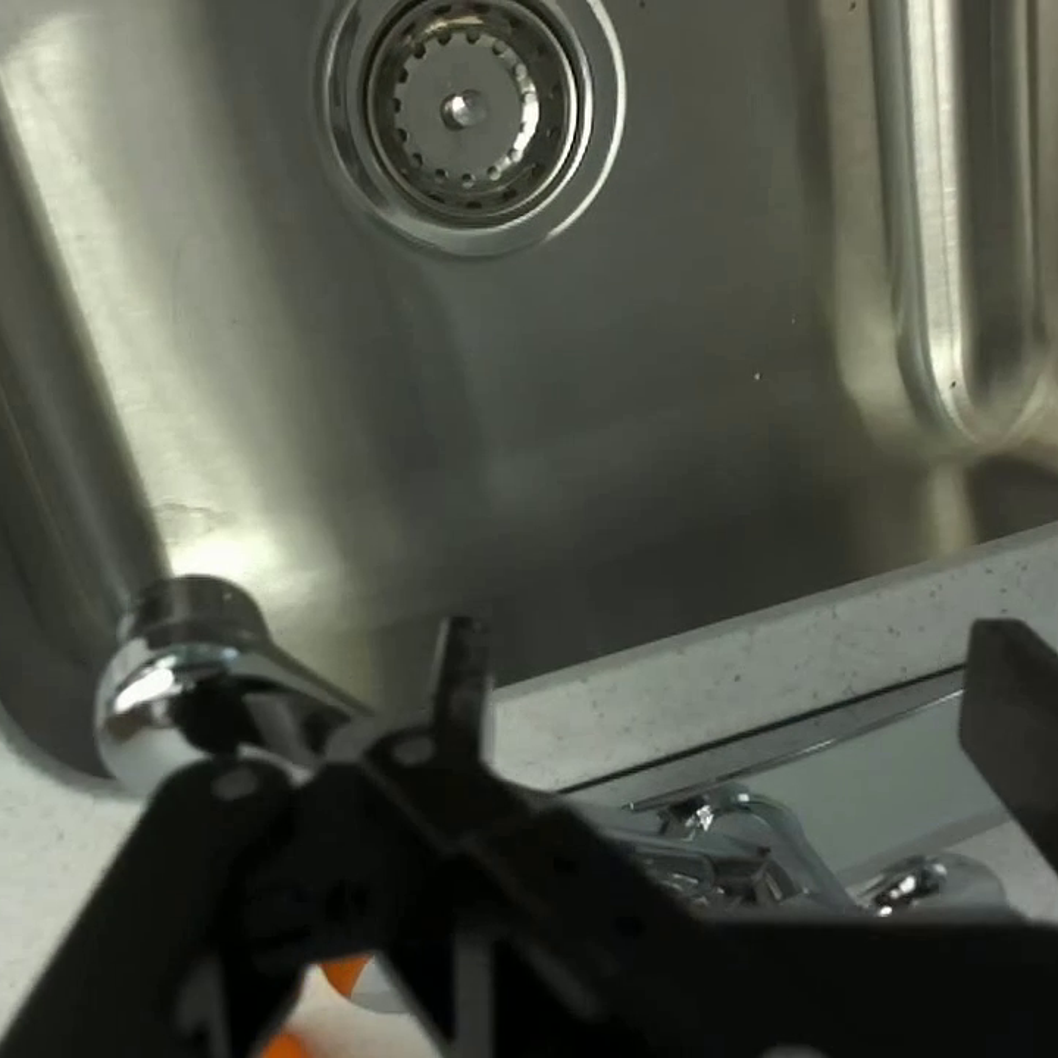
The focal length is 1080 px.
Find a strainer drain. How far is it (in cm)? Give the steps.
Location: (473, 90)
Edges: (328, 127), (619, 127)
Size in pixels = 619 - 328 = 291 px
Real size ≈ 11.4 cm
Depth = focal length × real size / size in pixels = 1080 × 11.4 / 291 = 42.3 cm
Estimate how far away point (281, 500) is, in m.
0.433
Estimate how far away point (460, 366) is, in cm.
43.9
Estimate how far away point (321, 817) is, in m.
0.116
